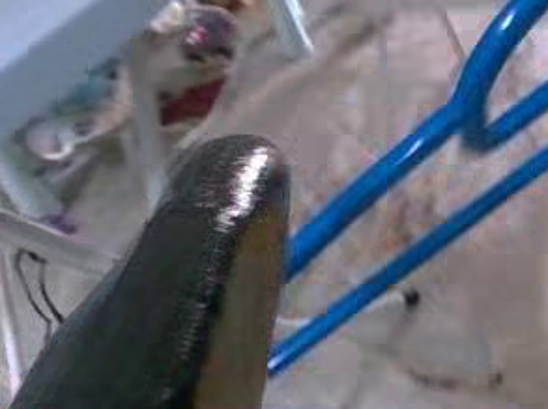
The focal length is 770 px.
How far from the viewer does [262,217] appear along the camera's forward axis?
0.084 metres

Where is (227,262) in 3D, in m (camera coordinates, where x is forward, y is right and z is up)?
(0.072, -0.004, -0.005)

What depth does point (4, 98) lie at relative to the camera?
512 millimetres

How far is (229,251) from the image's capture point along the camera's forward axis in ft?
0.241

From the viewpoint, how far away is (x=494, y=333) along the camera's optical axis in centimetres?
106.9

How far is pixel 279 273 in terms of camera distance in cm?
9.4

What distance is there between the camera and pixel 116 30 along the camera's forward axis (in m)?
0.565

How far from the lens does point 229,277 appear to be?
0.234 ft

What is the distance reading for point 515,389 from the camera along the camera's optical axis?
993 mm

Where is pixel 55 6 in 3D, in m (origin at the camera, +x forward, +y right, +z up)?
(0.568, -0.155, 0.144)

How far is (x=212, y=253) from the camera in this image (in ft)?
0.236
